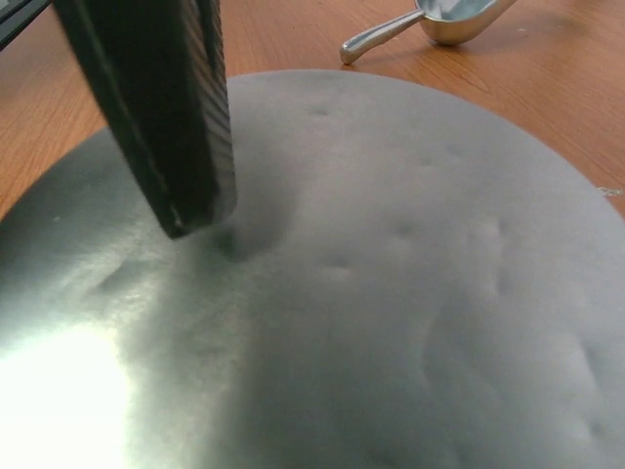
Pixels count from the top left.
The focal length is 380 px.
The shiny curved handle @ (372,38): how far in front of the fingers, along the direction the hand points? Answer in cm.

Around 21.9 cm to go.

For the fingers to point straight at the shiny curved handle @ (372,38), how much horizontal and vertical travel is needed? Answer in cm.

The move is 3.5 cm right and 7.9 cm up.

